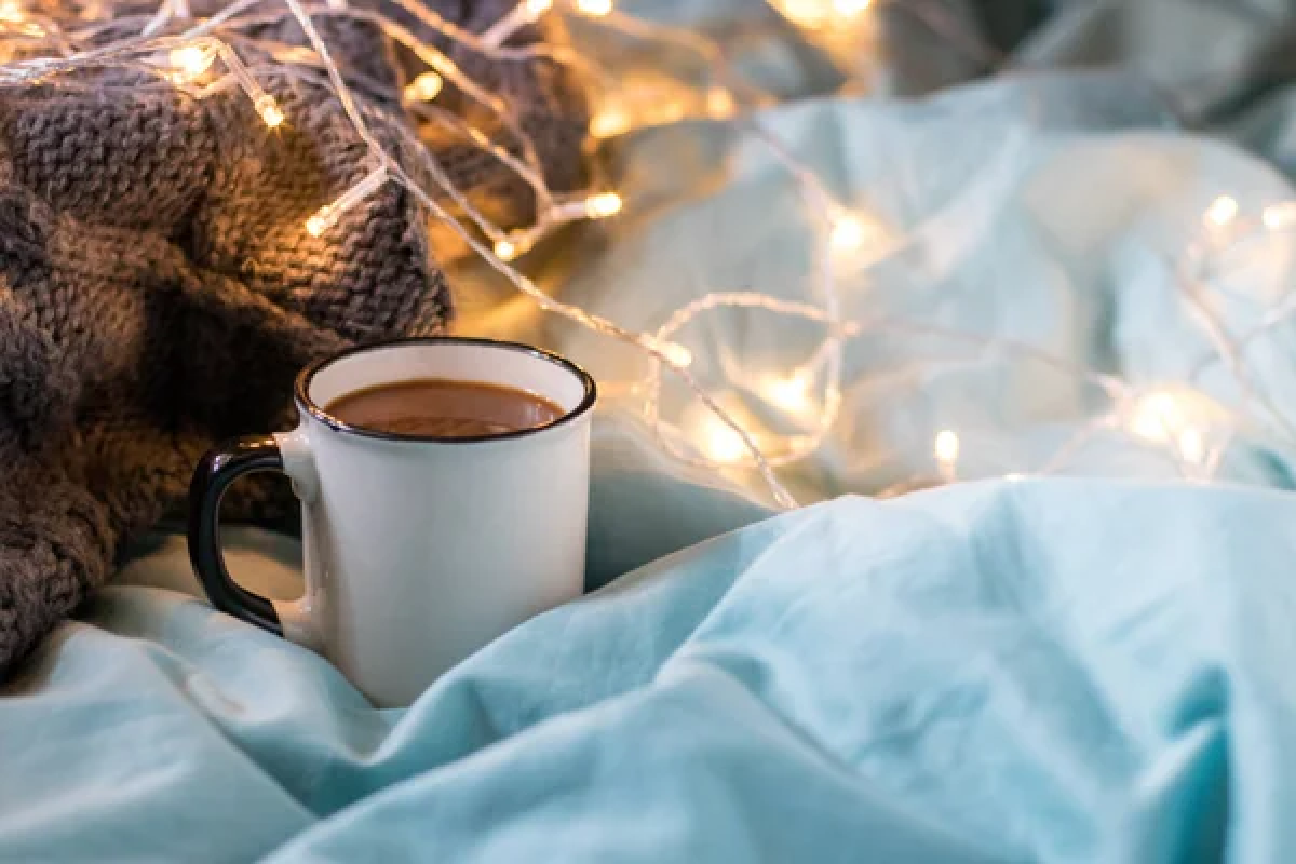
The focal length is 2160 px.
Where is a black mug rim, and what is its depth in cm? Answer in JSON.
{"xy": [441, 342], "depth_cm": 64.5}
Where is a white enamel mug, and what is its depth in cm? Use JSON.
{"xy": [413, 515], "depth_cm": 58.6}
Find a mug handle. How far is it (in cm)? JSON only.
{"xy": [210, 523], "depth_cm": 61.6}
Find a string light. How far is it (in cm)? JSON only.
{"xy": [346, 201], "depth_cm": 65.5}
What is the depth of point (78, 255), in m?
0.622
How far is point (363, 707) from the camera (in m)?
0.606
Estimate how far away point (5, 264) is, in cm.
60.2
